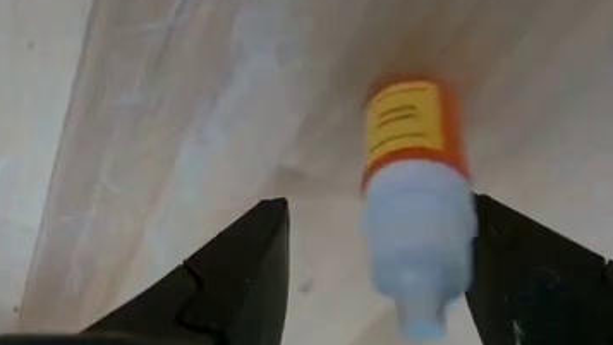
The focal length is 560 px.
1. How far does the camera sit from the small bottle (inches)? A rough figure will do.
Close to 3in.
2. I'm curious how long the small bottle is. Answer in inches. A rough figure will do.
It comes to about 2in.
